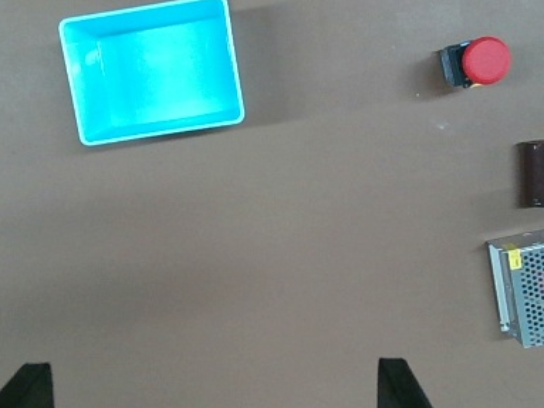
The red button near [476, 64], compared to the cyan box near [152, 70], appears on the right side in the image.
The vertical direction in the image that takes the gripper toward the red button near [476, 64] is up.
